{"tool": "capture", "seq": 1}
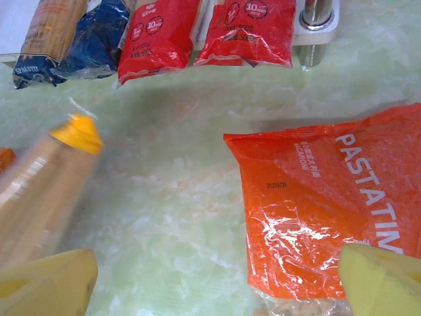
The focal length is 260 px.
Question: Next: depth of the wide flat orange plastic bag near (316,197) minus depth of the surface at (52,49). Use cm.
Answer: approximately -8.9cm

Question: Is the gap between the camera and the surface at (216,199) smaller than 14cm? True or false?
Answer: false

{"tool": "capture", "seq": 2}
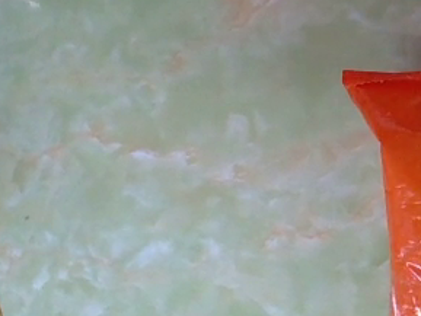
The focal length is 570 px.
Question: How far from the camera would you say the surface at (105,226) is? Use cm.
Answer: approximately 33.5cm

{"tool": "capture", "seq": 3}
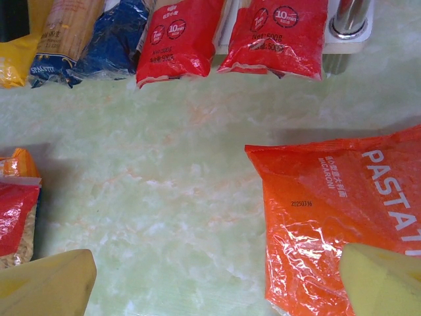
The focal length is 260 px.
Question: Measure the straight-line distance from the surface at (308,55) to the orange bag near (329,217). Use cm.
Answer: approximately 12.8cm

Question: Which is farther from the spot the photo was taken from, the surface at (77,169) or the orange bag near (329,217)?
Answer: the surface at (77,169)

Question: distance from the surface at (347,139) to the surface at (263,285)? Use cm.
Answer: approximately 16.5cm

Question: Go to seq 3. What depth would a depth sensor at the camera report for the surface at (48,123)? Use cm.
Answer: approximately 39.5cm

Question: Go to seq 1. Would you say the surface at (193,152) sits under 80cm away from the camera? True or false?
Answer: true

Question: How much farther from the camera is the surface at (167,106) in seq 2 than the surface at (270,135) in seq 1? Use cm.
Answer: 8.7cm

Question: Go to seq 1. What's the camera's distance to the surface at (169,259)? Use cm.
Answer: approximately 28.3cm

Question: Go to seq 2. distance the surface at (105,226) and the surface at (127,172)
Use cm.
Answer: approximately 3.3cm

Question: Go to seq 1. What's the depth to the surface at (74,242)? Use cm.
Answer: approximately 32.2cm

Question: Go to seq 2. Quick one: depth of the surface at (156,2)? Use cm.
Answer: approximately 34.8cm

